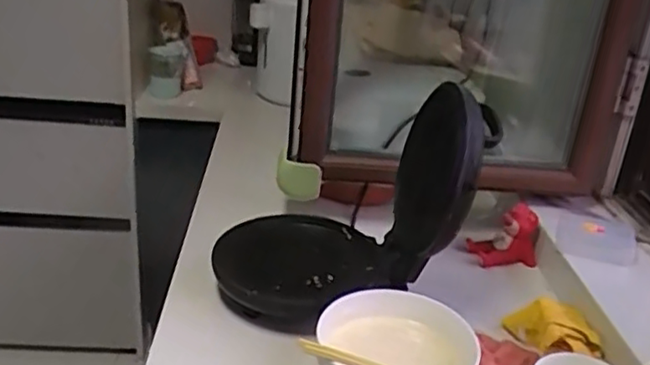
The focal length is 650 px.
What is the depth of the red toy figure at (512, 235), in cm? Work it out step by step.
Endpoints: (466, 240), (537, 240)
Physical size: about 12.6 cm
Size in pixels = 537 - 466 = 71 px
Depth = focal length * physical size / size in pixels = 650 * 12.6 / 71 = 115.4 cm
